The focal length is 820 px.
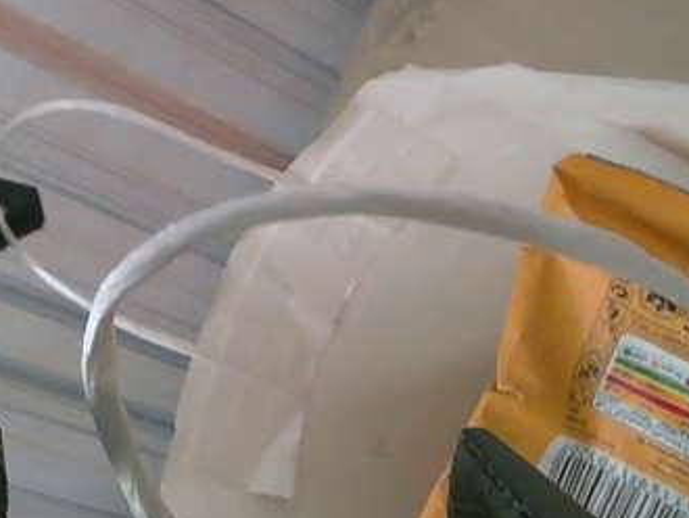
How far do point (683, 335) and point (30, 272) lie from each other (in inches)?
26.32

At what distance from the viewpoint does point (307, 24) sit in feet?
2.841

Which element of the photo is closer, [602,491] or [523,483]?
[523,483]

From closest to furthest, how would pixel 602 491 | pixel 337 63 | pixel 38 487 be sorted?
1. pixel 602 491
2. pixel 38 487
3. pixel 337 63

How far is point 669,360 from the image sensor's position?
0.707 ft

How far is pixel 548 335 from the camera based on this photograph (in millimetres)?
220

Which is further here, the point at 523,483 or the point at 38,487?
the point at 38,487

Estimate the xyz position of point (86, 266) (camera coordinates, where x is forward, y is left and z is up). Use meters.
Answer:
(0.789, 0.254, -0.008)

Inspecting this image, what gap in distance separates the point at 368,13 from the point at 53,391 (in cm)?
52.0

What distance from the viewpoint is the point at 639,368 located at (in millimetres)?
217

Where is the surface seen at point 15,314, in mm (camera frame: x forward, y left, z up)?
(762, 315, -54)

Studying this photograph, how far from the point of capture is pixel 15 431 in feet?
2.569

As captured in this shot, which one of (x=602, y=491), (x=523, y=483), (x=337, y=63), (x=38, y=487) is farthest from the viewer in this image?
(x=337, y=63)

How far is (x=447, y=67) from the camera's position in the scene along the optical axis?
0.694 m

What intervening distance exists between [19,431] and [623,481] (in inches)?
27.30

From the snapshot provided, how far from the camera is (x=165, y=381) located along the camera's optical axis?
0.856m

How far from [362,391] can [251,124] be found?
1.851 ft

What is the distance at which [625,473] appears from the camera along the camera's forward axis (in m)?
0.221

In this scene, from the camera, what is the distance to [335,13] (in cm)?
88.0

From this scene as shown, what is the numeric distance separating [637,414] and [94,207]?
25.67 inches

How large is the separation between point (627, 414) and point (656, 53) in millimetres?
367

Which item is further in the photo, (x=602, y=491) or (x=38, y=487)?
(x=38, y=487)

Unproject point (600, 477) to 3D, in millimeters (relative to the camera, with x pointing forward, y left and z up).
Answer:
(222, -63, -54)
